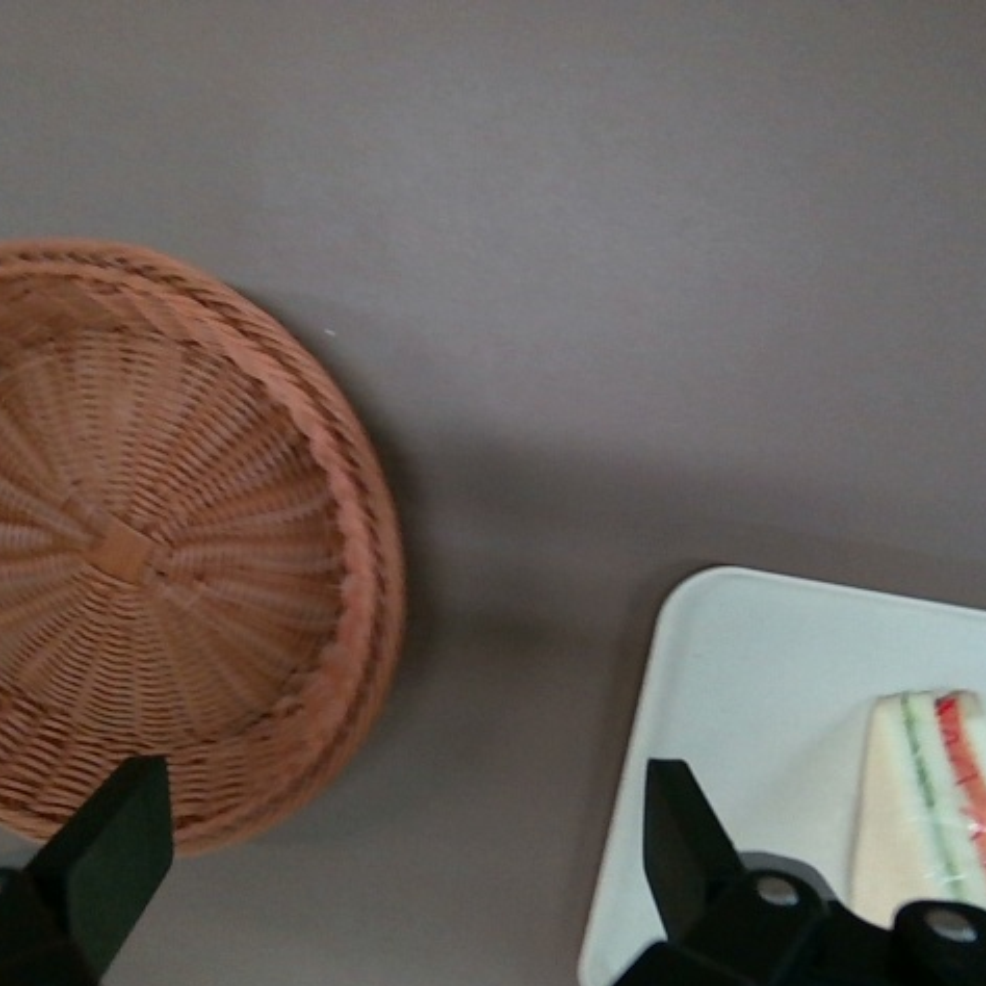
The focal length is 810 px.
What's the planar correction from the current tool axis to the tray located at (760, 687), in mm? right 157 millimeters, then down 76 millimeters
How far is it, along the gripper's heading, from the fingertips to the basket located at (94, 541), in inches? 9.9 inches
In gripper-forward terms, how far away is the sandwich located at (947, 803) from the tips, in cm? 18.6 centimeters
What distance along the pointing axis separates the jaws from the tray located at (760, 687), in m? 0.231 meters
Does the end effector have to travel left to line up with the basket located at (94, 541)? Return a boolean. true
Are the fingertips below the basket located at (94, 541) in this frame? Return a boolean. true
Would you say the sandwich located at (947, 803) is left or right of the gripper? right
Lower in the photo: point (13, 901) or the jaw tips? point (13, 901)
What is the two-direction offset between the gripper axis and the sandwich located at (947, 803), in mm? right 230 millimeters, then down 115 millimeters
